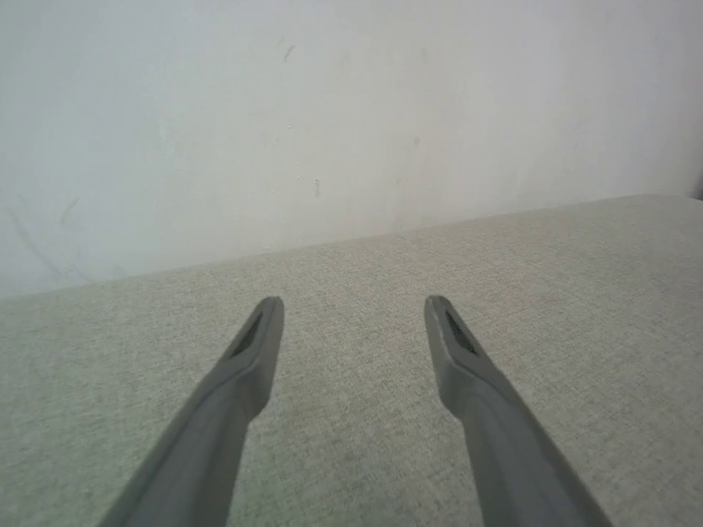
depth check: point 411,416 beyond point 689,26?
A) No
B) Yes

A)

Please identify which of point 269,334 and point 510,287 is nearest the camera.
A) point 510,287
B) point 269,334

B)

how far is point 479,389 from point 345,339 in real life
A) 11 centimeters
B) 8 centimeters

A)

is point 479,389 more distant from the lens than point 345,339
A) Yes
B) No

B)

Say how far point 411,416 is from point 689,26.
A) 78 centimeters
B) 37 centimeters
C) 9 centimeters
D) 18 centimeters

A)

